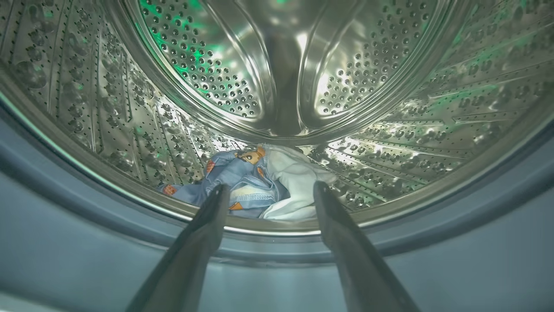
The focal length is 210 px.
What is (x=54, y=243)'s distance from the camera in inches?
4.56

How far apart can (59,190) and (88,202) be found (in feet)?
0.061

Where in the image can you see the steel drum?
(285, 64)

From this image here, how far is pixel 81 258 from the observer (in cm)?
12.2

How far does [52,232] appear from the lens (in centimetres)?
11.8

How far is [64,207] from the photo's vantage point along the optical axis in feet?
0.432

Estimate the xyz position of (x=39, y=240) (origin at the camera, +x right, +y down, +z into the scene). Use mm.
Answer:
(-131, 51, 110)

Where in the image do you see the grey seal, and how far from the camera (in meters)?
(86, 242), 0.130 meters

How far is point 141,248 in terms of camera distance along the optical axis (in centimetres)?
14.9

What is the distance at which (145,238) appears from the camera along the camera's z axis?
0.155 m

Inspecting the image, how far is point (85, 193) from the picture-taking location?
146 millimetres

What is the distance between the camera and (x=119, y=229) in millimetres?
150

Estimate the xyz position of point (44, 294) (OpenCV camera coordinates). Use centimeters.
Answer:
(-12.0, 7.5, 10.1)

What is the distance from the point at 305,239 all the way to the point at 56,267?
0.531 feet
